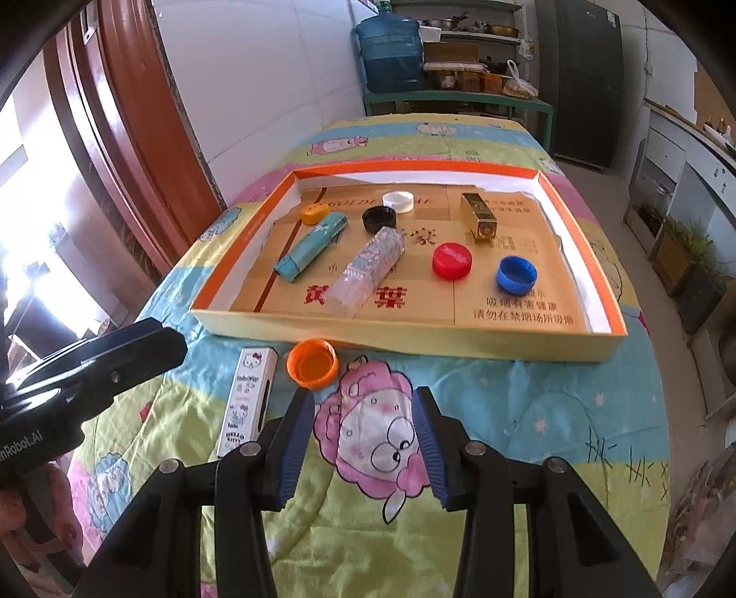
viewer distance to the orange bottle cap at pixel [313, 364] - 0.173 m
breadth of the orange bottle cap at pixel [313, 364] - 0.031 m
